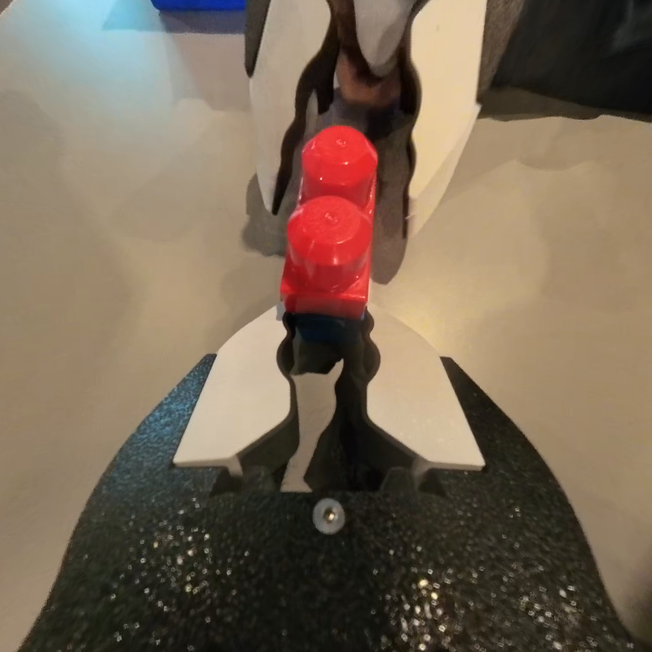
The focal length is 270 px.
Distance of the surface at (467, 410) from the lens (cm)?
approx. 7.5 cm
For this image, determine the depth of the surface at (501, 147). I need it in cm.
approx. 19.4 cm
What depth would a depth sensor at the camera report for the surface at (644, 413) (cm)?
approx. 13.5 cm
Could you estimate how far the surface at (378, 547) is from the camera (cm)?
approx. 4.6 cm
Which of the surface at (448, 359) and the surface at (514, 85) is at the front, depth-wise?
the surface at (448, 359)
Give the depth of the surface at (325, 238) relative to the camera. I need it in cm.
approx. 8.1 cm
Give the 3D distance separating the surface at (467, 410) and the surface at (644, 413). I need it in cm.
approx. 13.4 cm
